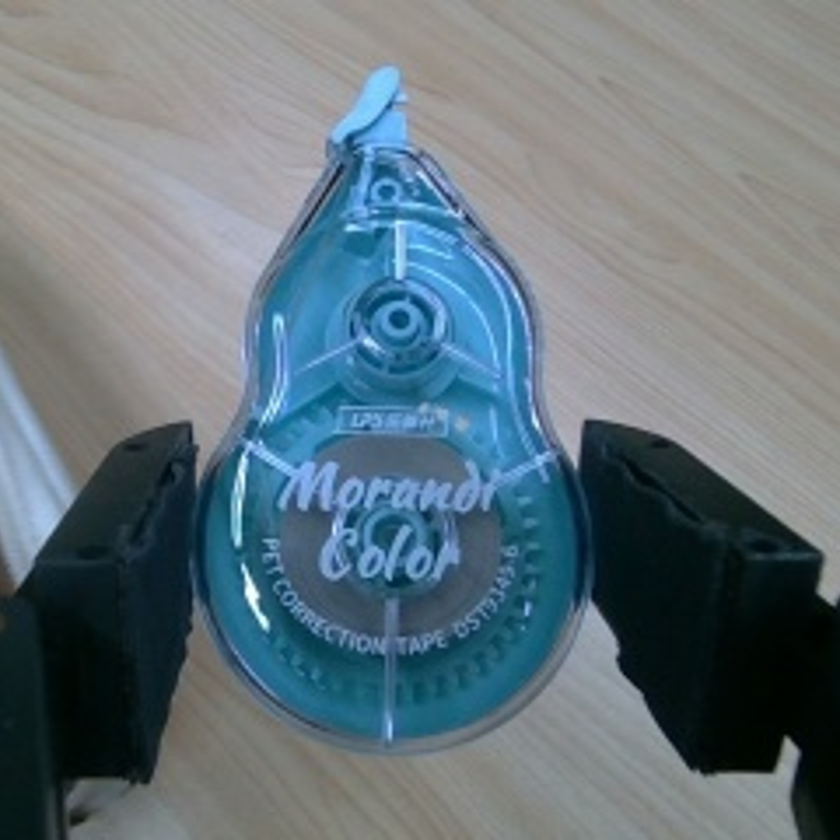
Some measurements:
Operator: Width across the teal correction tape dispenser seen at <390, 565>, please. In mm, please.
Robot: 38 mm.
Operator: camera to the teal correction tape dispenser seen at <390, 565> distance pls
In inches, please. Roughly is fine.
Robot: 3 in.
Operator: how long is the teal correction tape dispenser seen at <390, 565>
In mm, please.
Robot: 61 mm.
